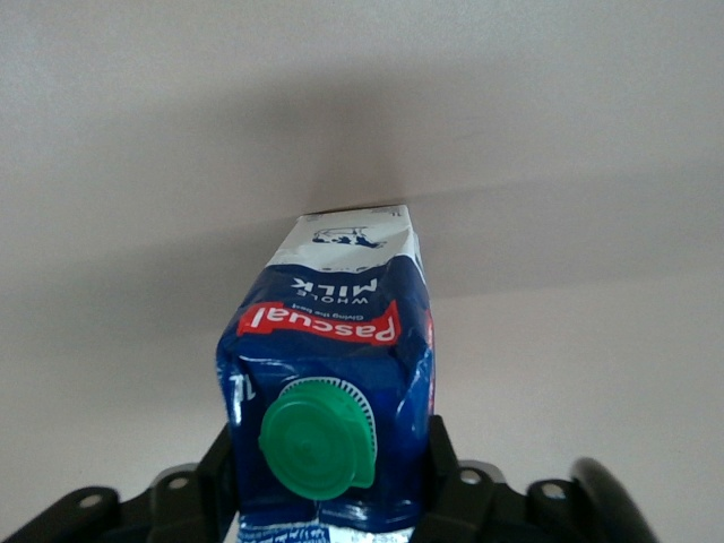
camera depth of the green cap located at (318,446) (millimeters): 124
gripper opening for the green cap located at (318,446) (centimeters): 3.4
